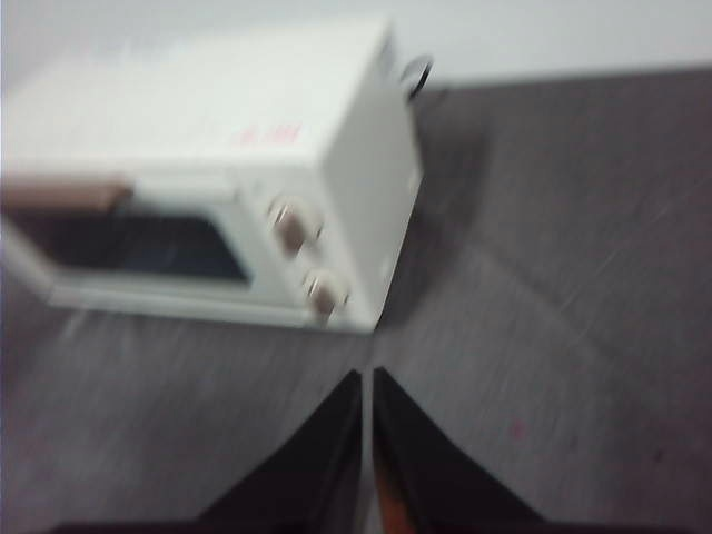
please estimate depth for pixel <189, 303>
~46.5 centimetres
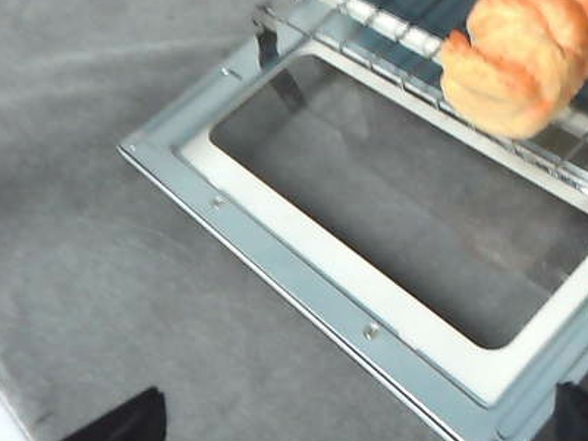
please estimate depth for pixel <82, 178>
~48.4 centimetres
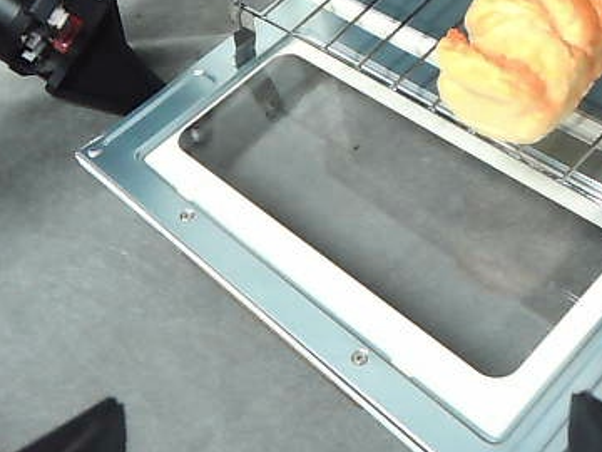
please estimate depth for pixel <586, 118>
~34.9 centimetres
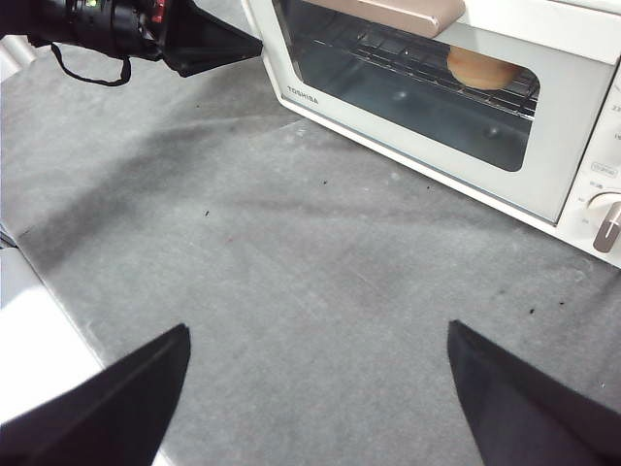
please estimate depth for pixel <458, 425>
~29.7 centimetres
